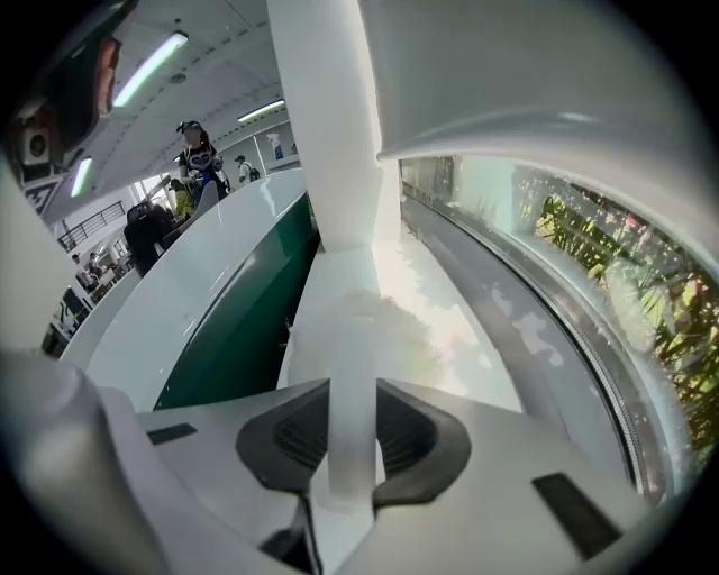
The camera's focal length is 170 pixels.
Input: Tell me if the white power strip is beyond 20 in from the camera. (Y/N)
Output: There isn't a white power strip in this view.
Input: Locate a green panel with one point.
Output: (236,320)
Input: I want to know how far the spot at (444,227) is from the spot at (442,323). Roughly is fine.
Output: Straight line: 9 in.
